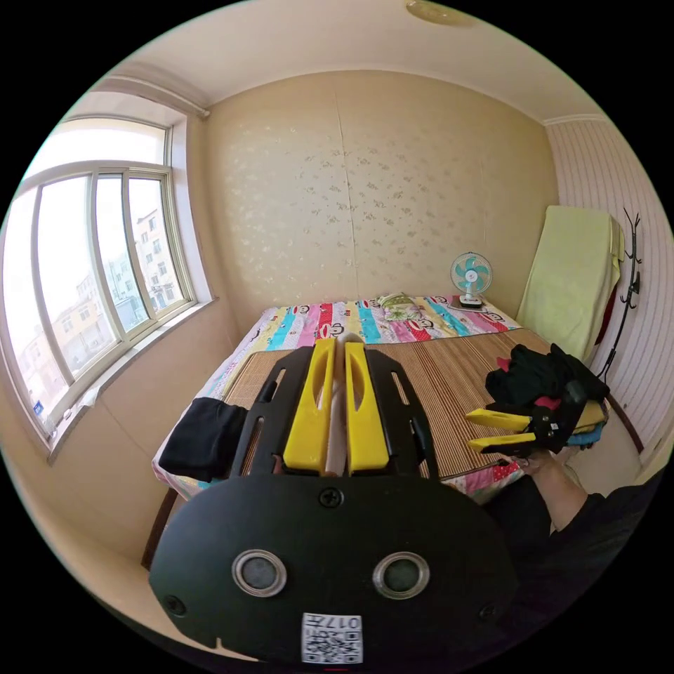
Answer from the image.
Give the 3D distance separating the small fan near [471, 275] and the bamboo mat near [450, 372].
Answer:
3.4 ft
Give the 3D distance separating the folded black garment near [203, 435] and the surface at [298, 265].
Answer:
5.3 ft
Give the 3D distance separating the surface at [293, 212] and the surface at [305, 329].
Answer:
3.6 ft
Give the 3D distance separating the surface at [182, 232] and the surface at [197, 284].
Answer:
1.7 ft
